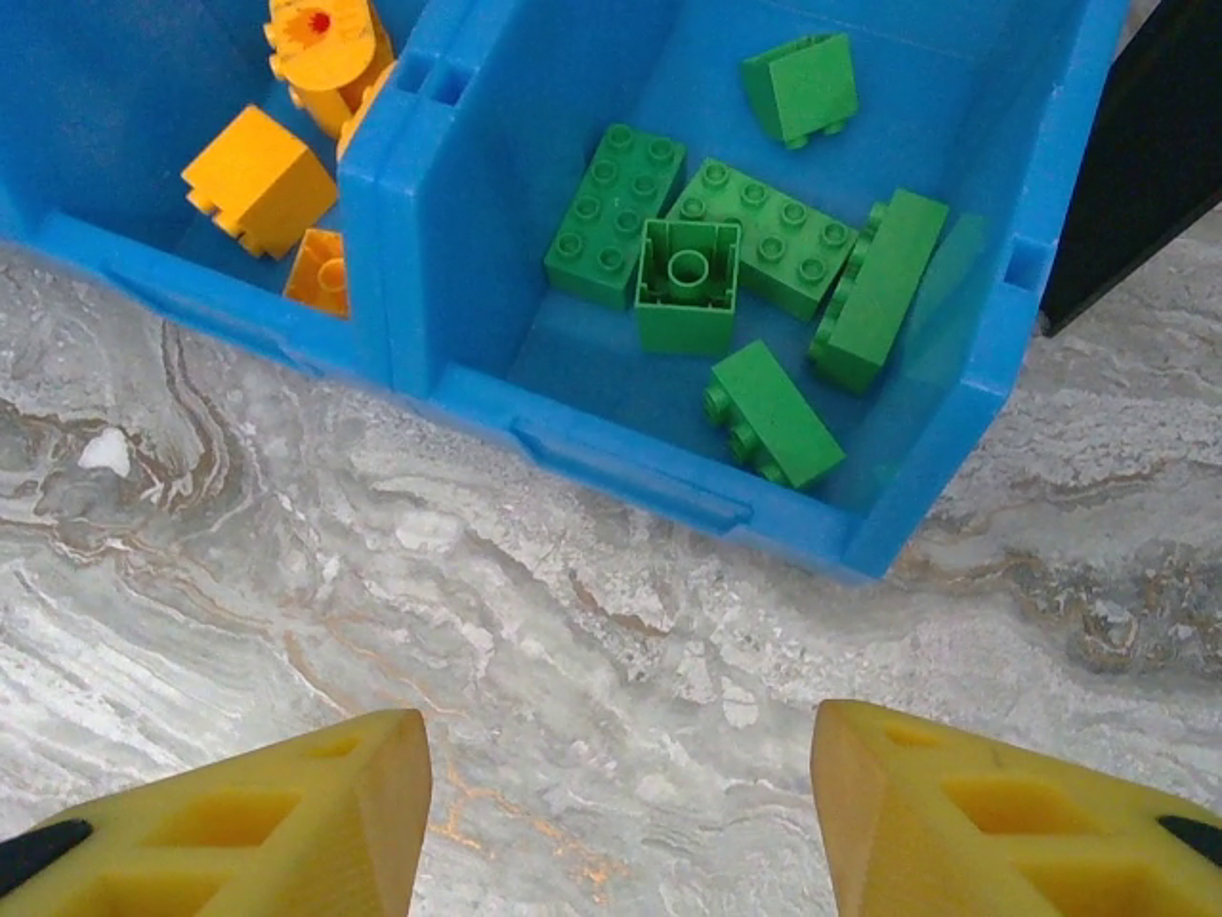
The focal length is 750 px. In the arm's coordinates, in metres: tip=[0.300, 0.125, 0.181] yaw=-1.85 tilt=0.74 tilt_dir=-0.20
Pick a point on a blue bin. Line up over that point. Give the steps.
Blue bin: pixel (464, 163)
Spot straight below the gripper: (659, 708)
Error right in the picture ≈ -0.043 m
Error up in the picture ≈ 0.140 m
Picture right, in the arm's axes = (cos(yaw), sin(yaw)) = (cos(-1.85), sin(-1.85)) = (-0.276, -0.961)
Picture up, in the arm's axes = (-sin(yaw), cos(yaw)) = (0.961, -0.276)
Move = error right × picture right + error up × picture up = -0.043 × (-0.276, -0.961) + 0.140 × (0.961, -0.276) = (0.146, 0.003) m
Target = tip + move = (0.300, 0.125) + (0.146, 0.003) = (0.446, 0.128) m
Distance to move = √(0.146² + 0.003²) = 0.146 m
Lined up before the move (within 0.02 m)? 0.146 ≥ 0.02, so no
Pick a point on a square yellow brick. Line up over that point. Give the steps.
Square yellow brick: pixel (260, 182)
Spot straight below the gripper: (659, 708)
Error right in the picture ≈ -0.138 m
Error up in the picture ≈ 0.187 m
Picture right, in the arm's axes = (cos(yaw), sin(yaw)) = (cos(-1.85), sin(-1.85)) = (-0.276, -0.961)
Picture up, in the arm's axes = (-sin(yaw), cos(yaw)) = (0.961, -0.276)
Move = error right × picture right + error up × picture up = -0.138 × (-0.276, -0.961) + 0.187 × (0.961, -0.276) = (0.218, 0.081) m
Target = tip + move = (0.300, 0.125) + (0.218, 0.081) = (0.518, 0.206) m
Distance to move = √(0.218² + 0.081²) = 0.233 m
Lined up before the move (within 0.02 m)? 0.233 ≥ 0.02, so no
